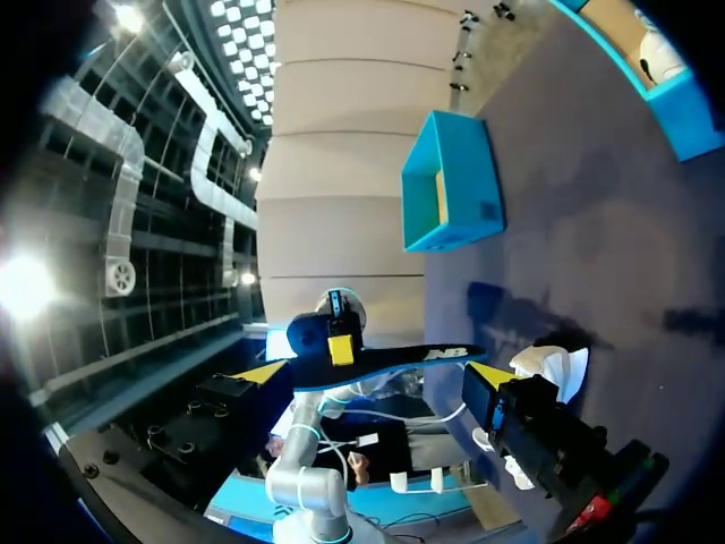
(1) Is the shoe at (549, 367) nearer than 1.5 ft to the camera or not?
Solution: yes
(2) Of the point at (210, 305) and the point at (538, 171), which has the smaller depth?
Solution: the point at (538, 171)
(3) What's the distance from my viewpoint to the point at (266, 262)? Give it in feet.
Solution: 6.2 ft
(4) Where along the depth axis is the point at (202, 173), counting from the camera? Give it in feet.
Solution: 10.5 ft
